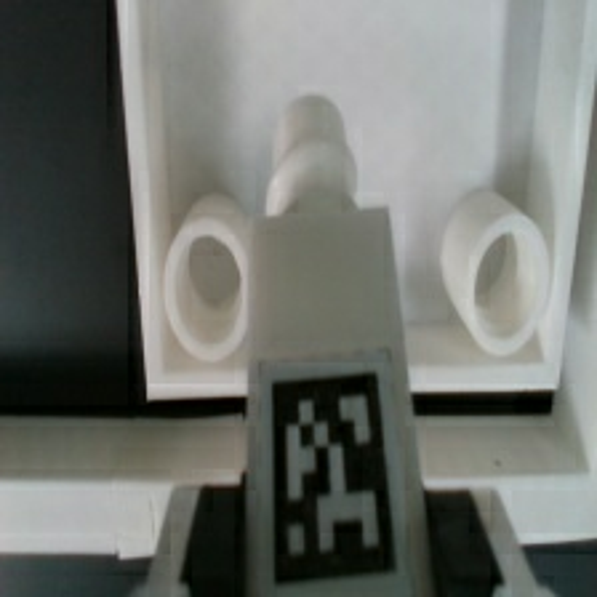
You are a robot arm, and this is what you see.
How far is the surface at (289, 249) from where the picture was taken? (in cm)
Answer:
The surface at (289, 249) is at a depth of 8.5cm.
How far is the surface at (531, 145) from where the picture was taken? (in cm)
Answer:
The surface at (531, 145) is at a depth of 18.2cm.
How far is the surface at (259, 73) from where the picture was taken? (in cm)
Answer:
The surface at (259, 73) is at a depth of 17.2cm.
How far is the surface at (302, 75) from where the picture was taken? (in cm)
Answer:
The surface at (302, 75) is at a depth of 17.3cm.
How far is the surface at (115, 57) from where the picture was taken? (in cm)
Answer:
The surface at (115, 57) is at a depth of 16.9cm.
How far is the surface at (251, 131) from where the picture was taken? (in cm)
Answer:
The surface at (251, 131) is at a depth of 17.6cm.
